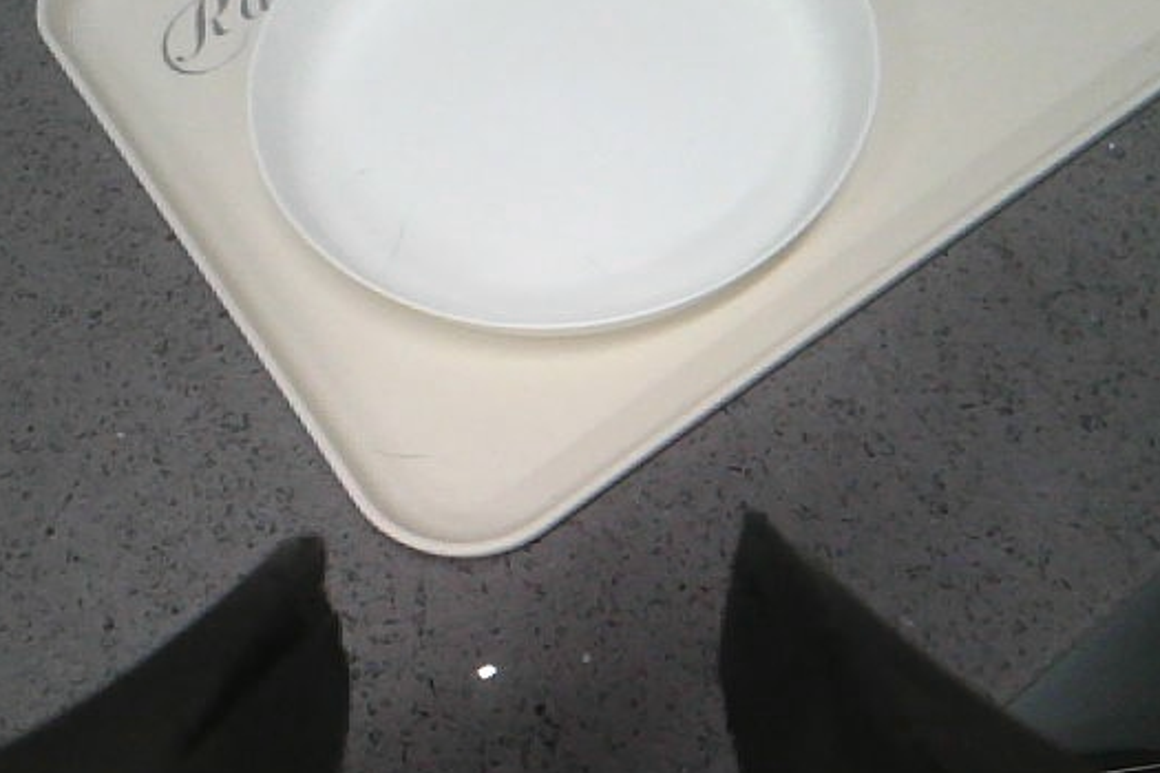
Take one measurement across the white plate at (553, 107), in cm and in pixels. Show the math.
True size ≈ 17.9 cm
Opposite edges: (250, 108), (871, 108)
Size in the image = 871 − 250 = 621 px
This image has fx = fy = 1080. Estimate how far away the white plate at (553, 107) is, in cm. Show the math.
Depth = focal length × true size / size in the image = 1080 × 17.9 / 621 = 31.1 cm
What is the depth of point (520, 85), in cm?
33.6
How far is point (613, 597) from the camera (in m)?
0.263
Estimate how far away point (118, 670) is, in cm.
26.8
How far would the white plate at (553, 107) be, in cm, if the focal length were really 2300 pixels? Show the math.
Depth = focal length × true size / size in the image = 2300 × 17.9 / 621 = 66.3 cm
